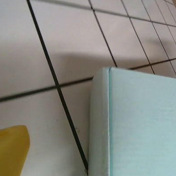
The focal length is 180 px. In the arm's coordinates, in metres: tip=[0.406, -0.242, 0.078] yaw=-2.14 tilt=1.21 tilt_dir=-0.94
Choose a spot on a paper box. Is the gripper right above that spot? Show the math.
Paper box: at (161, 123)
Spot straight below the gripper: (46, 151)
Offset right in the image ≈ 0.078 m
Offset up in the image ≈ 0.026 m
Image right, in the arm's axes = (cos(yaw), sin(yaw)) = (cos(-2.14), sin(-2.14)) = (-0.539, -0.842)
Image up, in the arm's axes = (-sin(yaw), cos(yaw)) = (0.842, -0.539)
Move = offset right × image right + offset up × image up = 0.078 × (-0.539, -0.842) + 0.026 × (0.842, -0.539) = (-0.020, -0.080) m
New position = tip + move = (0.406, -0.242) + (-0.020, -0.080) = (0.386, -0.322) m
Length of the move = √((-0.020)² + (-0.080)²) = 0.082 m
Lined up (within 0.02 m)? 0.082 ≥ 0.02, so no
